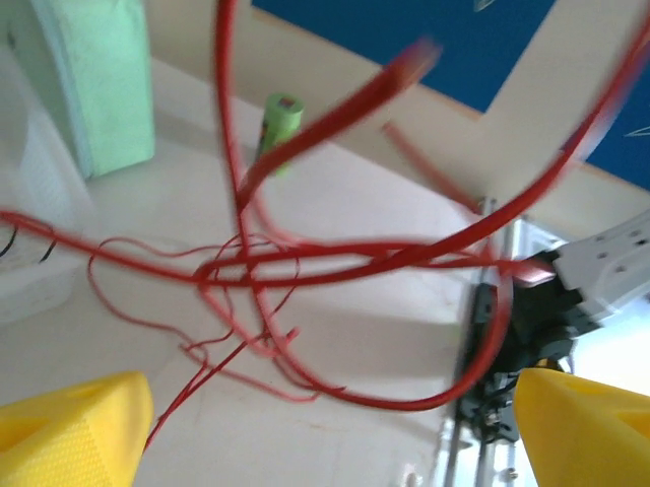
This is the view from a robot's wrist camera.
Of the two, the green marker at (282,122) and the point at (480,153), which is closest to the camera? the green marker at (282,122)
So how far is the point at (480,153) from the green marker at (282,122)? approximately 342mm
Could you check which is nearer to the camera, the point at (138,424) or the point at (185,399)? the point at (138,424)
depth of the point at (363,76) approximately 650mm
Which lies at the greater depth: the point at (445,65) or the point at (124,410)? the point at (445,65)
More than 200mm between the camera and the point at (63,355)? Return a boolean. true
